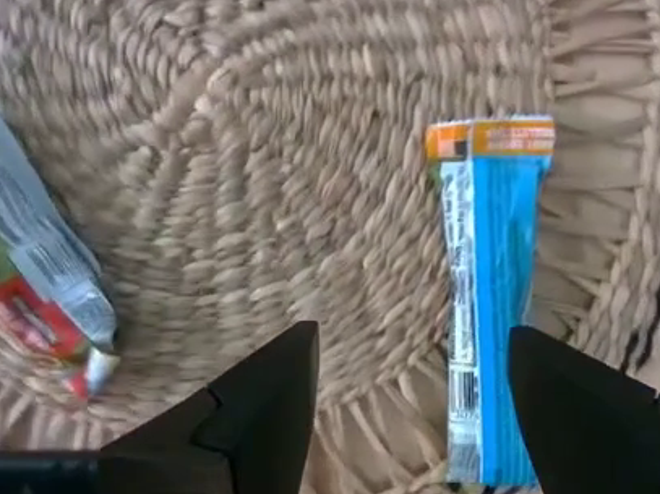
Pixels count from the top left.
Which edge of the image, right or left, is the gripper closer to than the red multicoloured bar near column 0, row 242 is?
Right.
In an image editor, if I drag the gripper horizontally until it overlaps the red multicoloured bar near column 0, row 242, which direction, right or left, do I drag?
Left.
